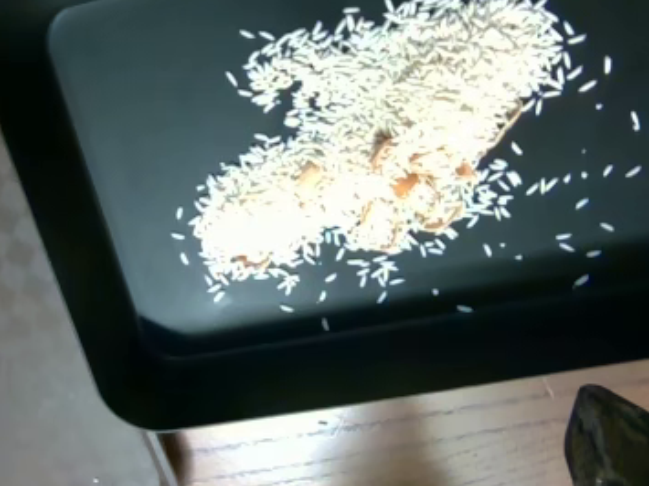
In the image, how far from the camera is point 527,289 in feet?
0.895

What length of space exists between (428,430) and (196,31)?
218mm

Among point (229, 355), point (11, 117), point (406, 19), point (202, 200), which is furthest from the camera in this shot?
point (229, 355)

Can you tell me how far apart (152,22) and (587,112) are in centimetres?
17.6

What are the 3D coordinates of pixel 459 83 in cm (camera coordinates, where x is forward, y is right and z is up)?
(22.8, 5.1, 6.1)

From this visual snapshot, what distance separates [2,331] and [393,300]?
0.188m

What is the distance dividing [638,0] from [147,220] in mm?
213

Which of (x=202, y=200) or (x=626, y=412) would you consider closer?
(x=626, y=412)

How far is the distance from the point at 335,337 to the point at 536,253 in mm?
96

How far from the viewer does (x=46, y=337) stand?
0.910 feet

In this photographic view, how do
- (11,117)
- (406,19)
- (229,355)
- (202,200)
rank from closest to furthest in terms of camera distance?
(11,117), (406,19), (202,200), (229,355)

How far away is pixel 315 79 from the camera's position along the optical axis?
23.5cm

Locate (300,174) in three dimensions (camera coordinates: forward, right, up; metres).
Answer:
(0.248, -0.010, 0.029)

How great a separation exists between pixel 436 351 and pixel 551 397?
0.232 ft

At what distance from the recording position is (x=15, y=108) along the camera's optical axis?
0.210 metres

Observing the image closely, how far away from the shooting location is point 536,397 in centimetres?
29.8

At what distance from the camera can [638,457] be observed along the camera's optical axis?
83 mm

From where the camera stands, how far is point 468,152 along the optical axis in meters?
0.240

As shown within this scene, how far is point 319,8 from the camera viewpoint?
226 mm

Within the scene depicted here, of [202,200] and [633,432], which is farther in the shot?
[202,200]

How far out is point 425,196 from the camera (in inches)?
9.78

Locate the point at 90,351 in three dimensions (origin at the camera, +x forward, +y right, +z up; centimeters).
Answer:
(23.9, -9.7, -4.5)

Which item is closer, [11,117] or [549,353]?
[11,117]
